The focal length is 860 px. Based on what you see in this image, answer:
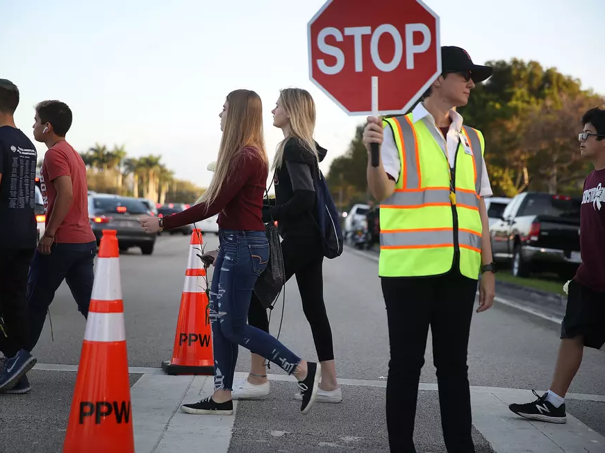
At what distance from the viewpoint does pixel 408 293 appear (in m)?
3.81

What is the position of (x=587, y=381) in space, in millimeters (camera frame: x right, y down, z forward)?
(2296, 1246, 6901)

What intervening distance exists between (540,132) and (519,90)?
13.0 metres

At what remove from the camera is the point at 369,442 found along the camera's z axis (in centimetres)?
458

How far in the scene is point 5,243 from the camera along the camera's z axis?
5417 mm

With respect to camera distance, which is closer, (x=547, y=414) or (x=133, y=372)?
(x=547, y=414)

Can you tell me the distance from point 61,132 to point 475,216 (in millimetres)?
3139

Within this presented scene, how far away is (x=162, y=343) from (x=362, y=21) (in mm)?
4321

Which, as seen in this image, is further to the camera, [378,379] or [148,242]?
[148,242]

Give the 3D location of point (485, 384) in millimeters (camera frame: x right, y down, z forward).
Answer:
(1385, 1201, 6504)

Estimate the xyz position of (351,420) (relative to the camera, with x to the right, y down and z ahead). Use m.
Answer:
(0.29, 1.15, 5.06)

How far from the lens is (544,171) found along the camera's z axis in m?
42.0

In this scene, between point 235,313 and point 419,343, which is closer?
point 419,343

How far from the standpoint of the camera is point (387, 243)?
386 cm

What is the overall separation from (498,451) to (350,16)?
8.08 ft

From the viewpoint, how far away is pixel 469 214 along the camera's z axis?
12.8 ft

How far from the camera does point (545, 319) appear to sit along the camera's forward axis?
36.6ft

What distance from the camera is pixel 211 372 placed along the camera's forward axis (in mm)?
6193

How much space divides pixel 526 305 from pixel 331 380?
26.5 ft

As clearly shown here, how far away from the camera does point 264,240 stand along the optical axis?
16.4 ft

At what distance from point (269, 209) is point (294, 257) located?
0.34m

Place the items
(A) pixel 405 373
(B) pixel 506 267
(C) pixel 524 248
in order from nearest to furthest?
(A) pixel 405 373
(C) pixel 524 248
(B) pixel 506 267

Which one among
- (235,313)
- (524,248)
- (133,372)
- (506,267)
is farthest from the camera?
(506,267)
